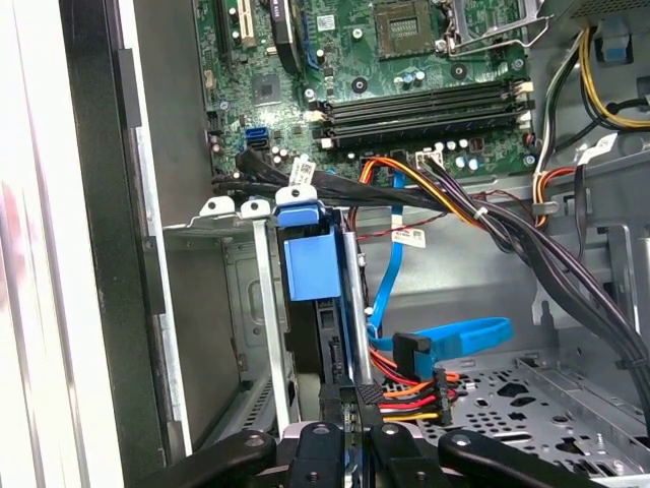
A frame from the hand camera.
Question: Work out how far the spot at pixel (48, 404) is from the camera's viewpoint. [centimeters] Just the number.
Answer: 34.8

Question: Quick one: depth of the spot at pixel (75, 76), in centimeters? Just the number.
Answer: 15.8

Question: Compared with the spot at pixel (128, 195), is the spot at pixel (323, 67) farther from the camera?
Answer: Yes

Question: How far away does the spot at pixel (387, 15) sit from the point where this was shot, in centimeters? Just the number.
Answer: 30.5

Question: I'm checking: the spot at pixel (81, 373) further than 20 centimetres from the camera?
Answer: Yes

